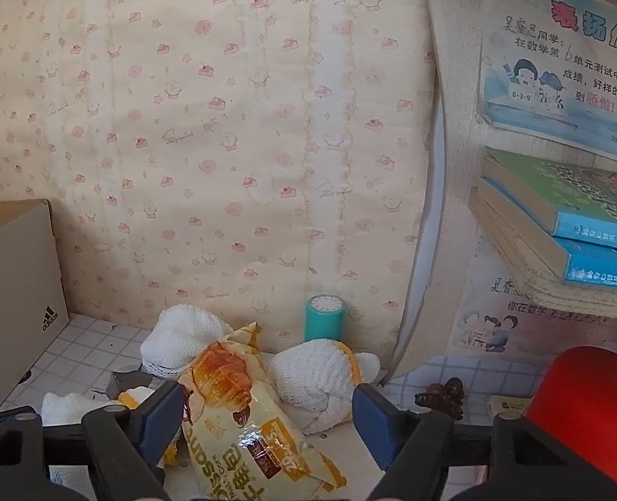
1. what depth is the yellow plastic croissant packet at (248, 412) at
about 17.9 cm
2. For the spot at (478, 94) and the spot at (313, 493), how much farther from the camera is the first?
about 4.2 cm
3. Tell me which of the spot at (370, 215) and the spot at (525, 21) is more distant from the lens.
the spot at (370, 215)
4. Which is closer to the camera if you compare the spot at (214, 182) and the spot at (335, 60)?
the spot at (335, 60)
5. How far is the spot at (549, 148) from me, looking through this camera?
about 19.7 cm
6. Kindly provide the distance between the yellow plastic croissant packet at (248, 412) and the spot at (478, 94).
about 19.9 cm
